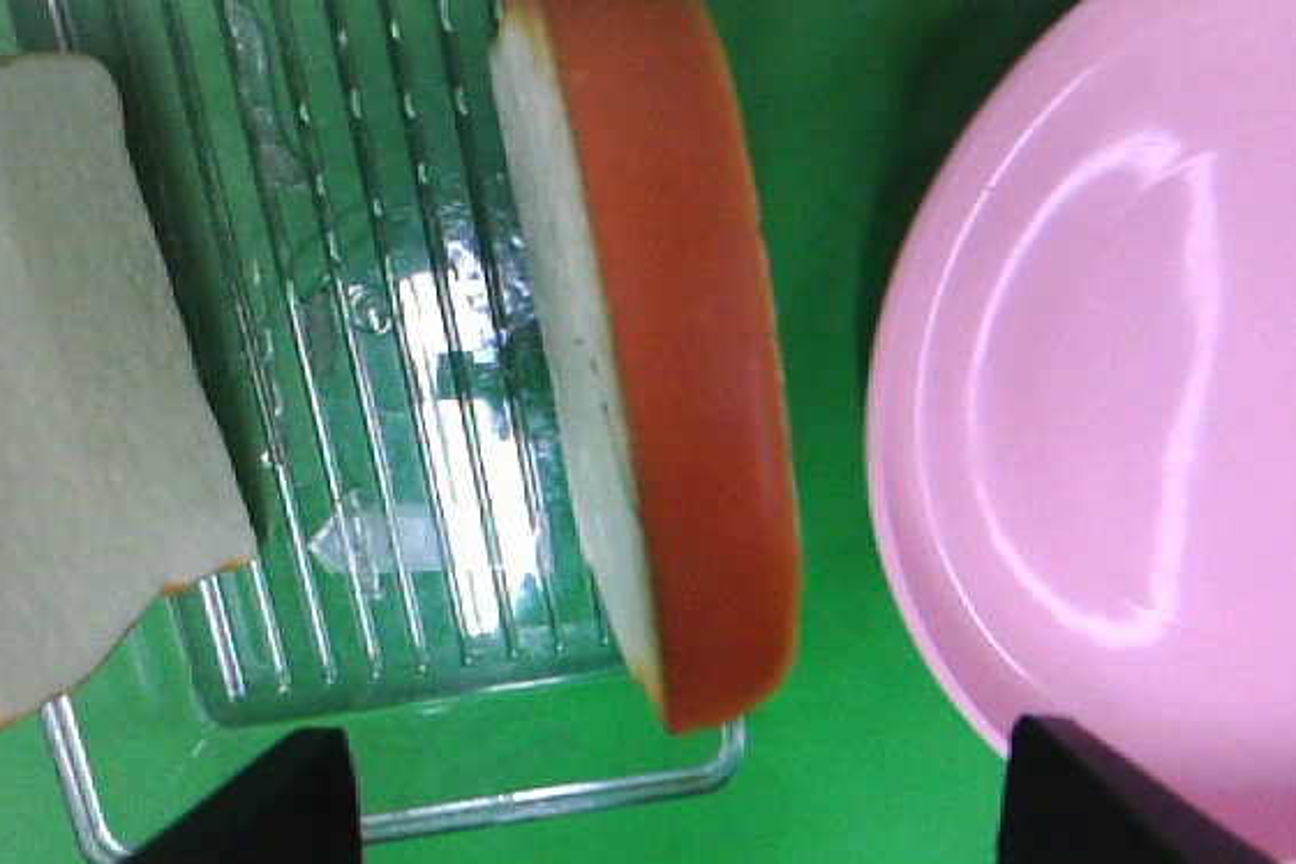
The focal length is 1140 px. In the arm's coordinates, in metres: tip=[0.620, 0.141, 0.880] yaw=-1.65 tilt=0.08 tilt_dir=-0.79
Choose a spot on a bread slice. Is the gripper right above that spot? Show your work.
Bread slice: at (88, 483)
Spot straight below the gripper: (666, 722)
Error right in the picture ≈ -0.096 m
Error up in the picture ≈ 0.008 m
Picture right, in the arm's axes = (cos(yaw), sin(yaw)) = (cos(-1.65), sin(-1.65)) = (-0.079, -0.997)
Picture up, in the arm's axes = (-sin(yaw), cos(yaw)) = (0.997, -0.079)
Move = error right × picture right + error up × picture up = -0.096 × (-0.079, -0.997) + 0.008 × (0.997, -0.079) = (0.016, 0.095) m
New position = tip + move = (0.620, 0.141) + (0.016, 0.095) = (0.636, 0.236) m
Distance to move = √(0.016² + 0.095²) = 0.096 m
Lined up (within 0.02 m)? 0.096 ≥ 0.02, so no
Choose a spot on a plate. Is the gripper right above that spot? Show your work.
Plate: at (1146, 405)
Spot straight below the gripper: (666, 722)
Error right in the picture ≈ 0.116 m
Error up in the picture ≈ 0.012 m
Picture right, in the arm's axes = (cos(yaw), sin(yaw)) = (cos(-1.65), sin(-1.65)) = (-0.079, -0.997)
Picture up, in the arm's axes = (-sin(yaw), cos(yaw)) = (0.997, -0.079)
Move = error right × picture right + error up × picture up = 0.116 × (-0.079, -0.997) + 0.012 × (0.997, -0.079) = (0.003, -0.117) m
New position = tip + move = (0.620, 0.141) + (0.003, -0.117) = (0.623, 0.024) m
Distance to move = √(0.003² + (-0.117)²) = 0.117 m
Lined up (within 0.02 m)? 0.117 ≥ 0.02, so no
